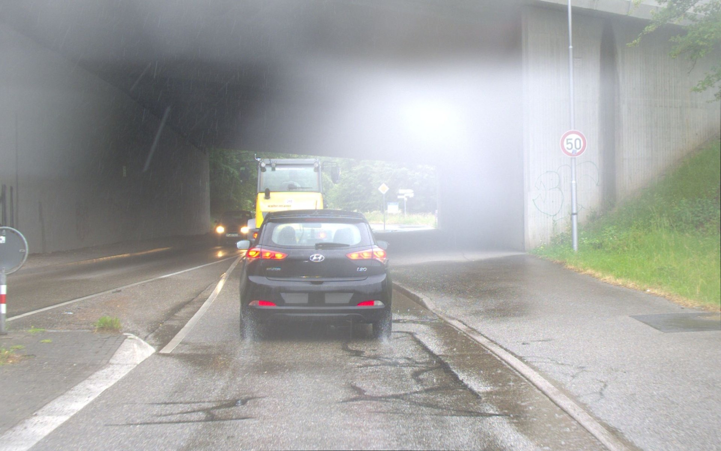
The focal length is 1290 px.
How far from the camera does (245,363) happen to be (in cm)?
1241

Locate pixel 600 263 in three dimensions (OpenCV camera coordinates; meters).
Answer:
(4.67, 0.81, 24.78)

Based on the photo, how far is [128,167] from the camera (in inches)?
1963

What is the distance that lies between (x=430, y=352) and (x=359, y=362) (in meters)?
1.09

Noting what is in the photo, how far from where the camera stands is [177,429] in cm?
882

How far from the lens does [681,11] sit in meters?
31.4

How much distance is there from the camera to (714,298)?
17.2m

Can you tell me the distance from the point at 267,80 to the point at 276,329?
37308 mm

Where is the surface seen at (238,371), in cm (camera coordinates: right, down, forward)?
(-110, 138, 1180)

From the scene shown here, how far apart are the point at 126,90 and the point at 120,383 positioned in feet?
131

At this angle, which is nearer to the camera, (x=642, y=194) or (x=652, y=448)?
(x=652, y=448)

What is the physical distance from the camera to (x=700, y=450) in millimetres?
8033

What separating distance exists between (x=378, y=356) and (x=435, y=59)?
1165 inches

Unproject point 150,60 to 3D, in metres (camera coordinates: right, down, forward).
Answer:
(-7.33, -5.62, 45.37)

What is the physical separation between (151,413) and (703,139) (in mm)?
30313

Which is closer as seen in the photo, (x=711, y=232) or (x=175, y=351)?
(x=175, y=351)

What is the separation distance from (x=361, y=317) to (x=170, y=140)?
47.0m

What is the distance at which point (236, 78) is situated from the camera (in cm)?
5024

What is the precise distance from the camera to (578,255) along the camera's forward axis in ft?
91.2

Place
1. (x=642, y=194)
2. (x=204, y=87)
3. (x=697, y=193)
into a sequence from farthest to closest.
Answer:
1. (x=204, y=87)
2. (x=642, y=194)
3. (x=697, y=193)

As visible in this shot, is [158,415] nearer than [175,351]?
Yes

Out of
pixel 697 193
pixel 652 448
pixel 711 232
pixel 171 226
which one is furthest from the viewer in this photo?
pixel 171 226

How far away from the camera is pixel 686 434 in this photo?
27.7 feet
